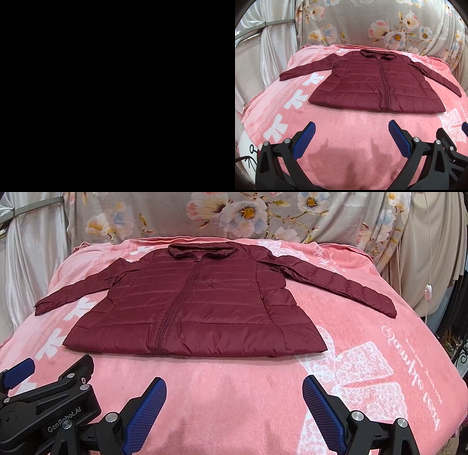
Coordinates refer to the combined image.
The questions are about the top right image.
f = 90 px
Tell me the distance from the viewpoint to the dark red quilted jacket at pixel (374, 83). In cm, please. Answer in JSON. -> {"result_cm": 31.3}
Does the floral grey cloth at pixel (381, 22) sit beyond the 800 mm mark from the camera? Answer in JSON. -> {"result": false}
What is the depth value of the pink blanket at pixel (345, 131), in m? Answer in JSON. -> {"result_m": 0.211}
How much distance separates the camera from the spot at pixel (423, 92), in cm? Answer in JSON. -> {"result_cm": 25.5}
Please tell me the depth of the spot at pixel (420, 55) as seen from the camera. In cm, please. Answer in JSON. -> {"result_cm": 60.7}
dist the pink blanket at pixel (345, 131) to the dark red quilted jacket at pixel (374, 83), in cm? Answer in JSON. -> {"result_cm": 19.3}
